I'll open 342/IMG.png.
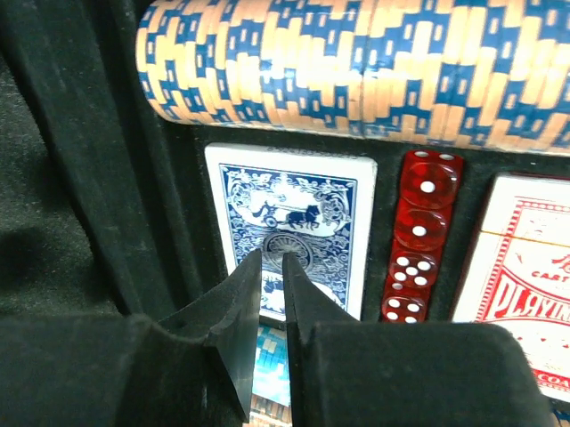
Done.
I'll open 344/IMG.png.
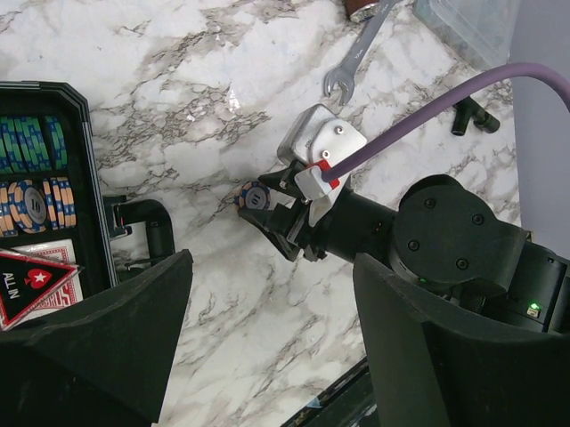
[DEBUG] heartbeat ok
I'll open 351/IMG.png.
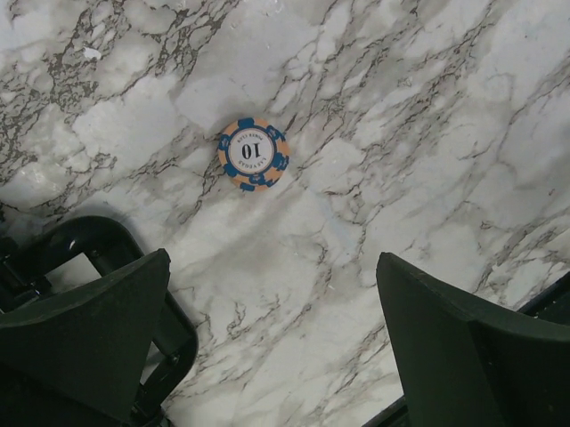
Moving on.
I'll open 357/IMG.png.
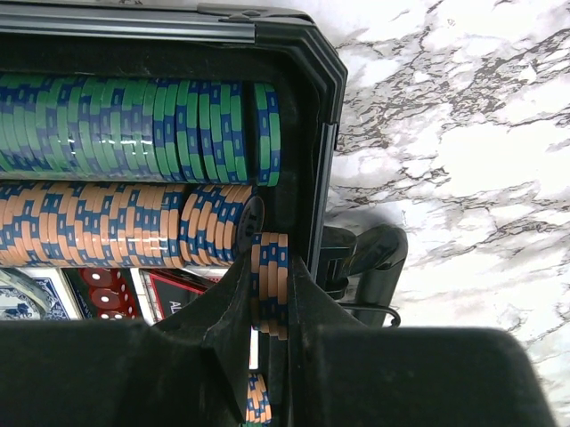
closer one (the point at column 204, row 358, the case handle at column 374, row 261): The point at column 204, row 358.
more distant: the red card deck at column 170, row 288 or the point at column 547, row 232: The point at column 547, row 232.
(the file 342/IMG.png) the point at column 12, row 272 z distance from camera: 13.1 centimetres.
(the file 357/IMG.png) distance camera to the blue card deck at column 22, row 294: 17.5 centimetres.
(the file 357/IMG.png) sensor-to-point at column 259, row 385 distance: 23.3 centimetres.
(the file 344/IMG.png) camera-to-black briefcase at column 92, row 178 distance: 25.9 centimetres.
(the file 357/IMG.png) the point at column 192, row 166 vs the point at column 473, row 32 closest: The point at column 192, row 166.
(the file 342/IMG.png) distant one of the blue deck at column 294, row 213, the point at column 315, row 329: The blue deck at column 294, row 213.
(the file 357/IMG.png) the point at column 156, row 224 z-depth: 14.0 centimetres.
